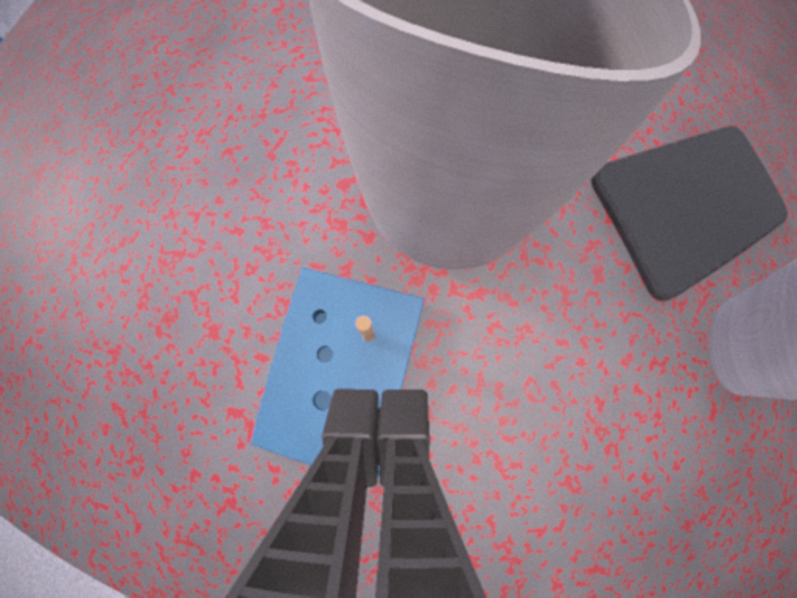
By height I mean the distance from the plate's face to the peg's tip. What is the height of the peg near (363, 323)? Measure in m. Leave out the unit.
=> 0.026
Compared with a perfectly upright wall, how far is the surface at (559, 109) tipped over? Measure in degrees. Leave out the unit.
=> 0
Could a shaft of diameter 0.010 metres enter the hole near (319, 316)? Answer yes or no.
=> no
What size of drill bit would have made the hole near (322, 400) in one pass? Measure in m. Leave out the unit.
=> 0.007
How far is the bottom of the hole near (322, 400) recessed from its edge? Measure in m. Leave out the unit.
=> 0.005
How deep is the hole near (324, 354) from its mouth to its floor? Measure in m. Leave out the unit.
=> 0.004
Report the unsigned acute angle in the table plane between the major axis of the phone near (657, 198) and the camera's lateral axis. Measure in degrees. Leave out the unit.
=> 23
